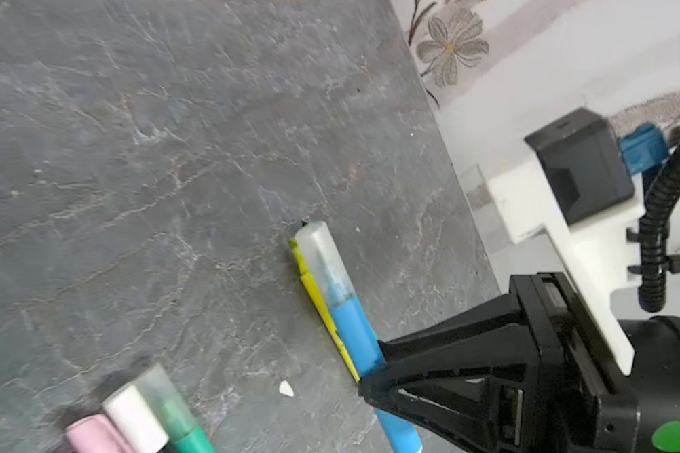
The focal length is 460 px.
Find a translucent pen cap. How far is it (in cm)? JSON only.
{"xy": [157, 388], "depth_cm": 22.4}
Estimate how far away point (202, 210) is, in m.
0.288
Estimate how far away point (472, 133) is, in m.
0.701
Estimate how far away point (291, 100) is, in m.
0.394
